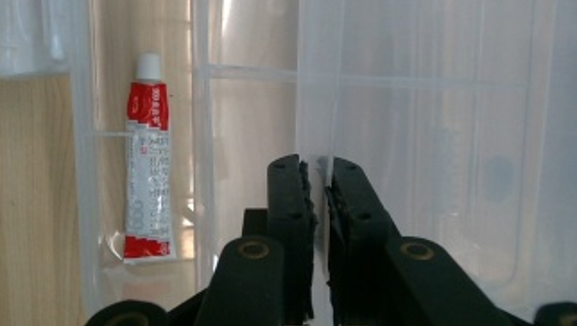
Along the camera's viewing axis, the spot at pixel column 111, row 131 is 24.3 centimetres out.
Looking through the camera, the spot at pixel column 47, row 180 is about 23.3 centimetres away.
The distance from the spot at pixel column 122, row 208 to the spot at pixel column 47, row 180 is 4.7 centimetres.
In camera coordinates, the spot at pixel column 163, row 88 has a depth of 24.3 centimetres.
The picture puts the spot at pixel column 135, row 224 at a depth of 24.9 centimetres.
The estimated depth of the spot at pixel column 190, row 33 from the camera is 26.2 centimetres.
Looking through the camera, the spot at pixel column 61, row 104 is about 23.3 centimetres away.
The depth of the spot at pixel column 122, row 208 is 25.1 centimetres.
